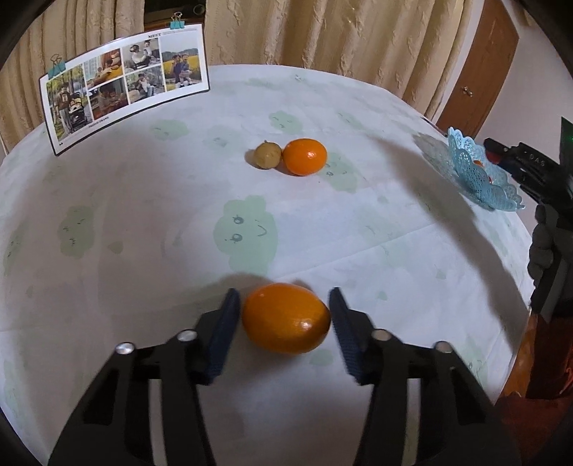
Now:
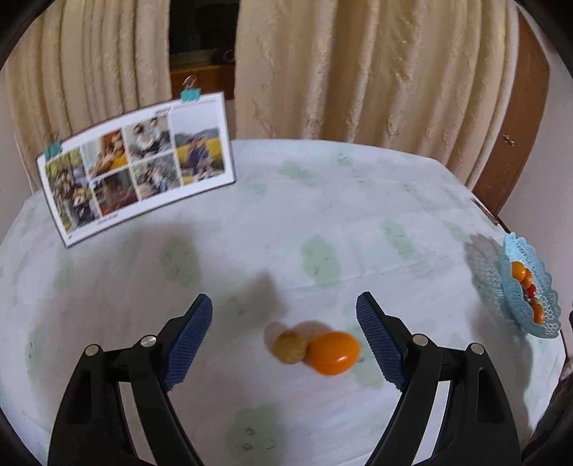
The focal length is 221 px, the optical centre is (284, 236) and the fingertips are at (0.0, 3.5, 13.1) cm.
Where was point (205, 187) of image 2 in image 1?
[184, 93]
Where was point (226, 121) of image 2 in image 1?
[203, 45]
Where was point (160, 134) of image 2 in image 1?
[151, 52]
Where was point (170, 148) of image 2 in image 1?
[158, 62]
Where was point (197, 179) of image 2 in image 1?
[178, 86]
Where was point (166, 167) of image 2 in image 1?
[154, 76]
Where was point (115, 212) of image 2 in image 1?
[106, 115]
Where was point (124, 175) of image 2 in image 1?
[118, 83]
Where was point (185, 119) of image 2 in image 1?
[172, 41]
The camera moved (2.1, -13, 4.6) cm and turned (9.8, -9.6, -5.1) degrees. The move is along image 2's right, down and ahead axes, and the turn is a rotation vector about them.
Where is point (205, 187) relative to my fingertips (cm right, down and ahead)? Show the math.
In image 1: (184, 93)
Lens distortion: too large to triangulate
Depth by eye ≈ 30.6 cm
Right of the camera ≈ -11.7 cm
Down from the camera ≈ -7.3 cm
Offset = (right, down, depth) - fingertips = (-11.7, -7.3, 30.6) - (0.0, 3.5, 13.1) = (-11.7, -10.8, 17.5) cm
Would closing now pinch that exact spot? no
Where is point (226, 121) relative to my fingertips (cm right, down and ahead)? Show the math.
In image 1: (203, 45)
Lens distortion: too large to triangulate
Depth by eye ≈ 28.0 cm
Right of the camera ≈ -8.4 cm
Down from the camera ≈ -16.6 cm
Offset = (right, down, depth) - fingertips = (-8.4, -16.6, 28.0) - (0.0, 3.5, 13.1) = (-8.4, -20.1, 14.9) cm
Would closing now pinch that exact spot? no
